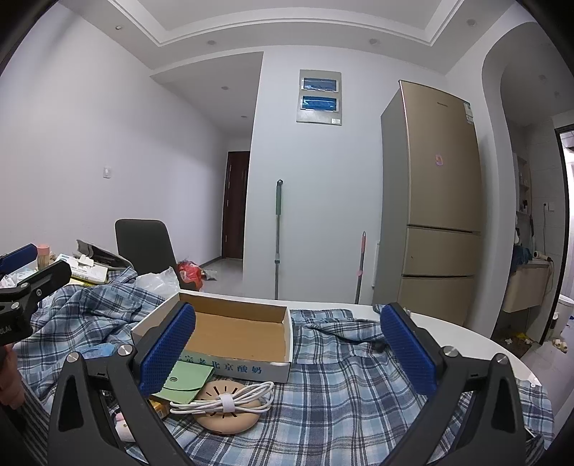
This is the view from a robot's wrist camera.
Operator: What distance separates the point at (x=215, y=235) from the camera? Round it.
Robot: 4.0 meters
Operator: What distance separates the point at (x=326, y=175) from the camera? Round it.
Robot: 1.4 meters
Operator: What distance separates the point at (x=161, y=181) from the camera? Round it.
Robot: 2.2 meters
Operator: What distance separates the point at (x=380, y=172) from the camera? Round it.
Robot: 1.4 meters
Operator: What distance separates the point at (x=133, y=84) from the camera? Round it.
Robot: 1.3 meters
